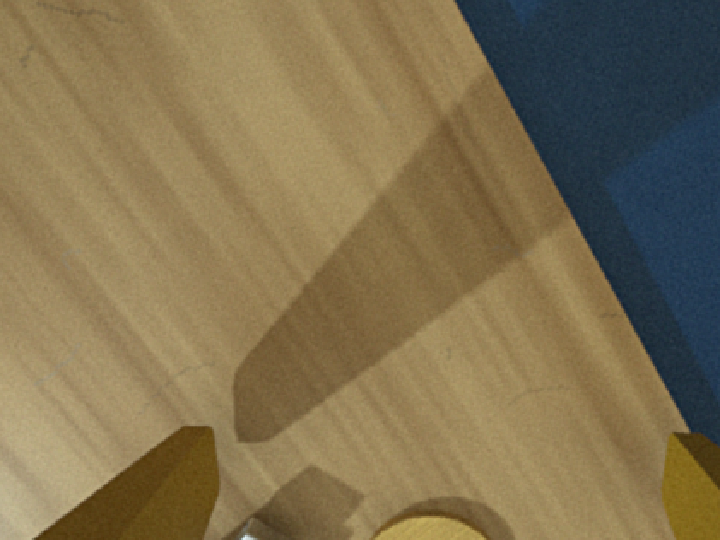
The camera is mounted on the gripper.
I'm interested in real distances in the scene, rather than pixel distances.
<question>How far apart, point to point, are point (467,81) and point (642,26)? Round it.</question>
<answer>1 in.</answer>
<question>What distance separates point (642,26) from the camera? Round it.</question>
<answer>4 in.</answer>
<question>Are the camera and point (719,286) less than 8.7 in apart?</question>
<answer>Yep.</answer>
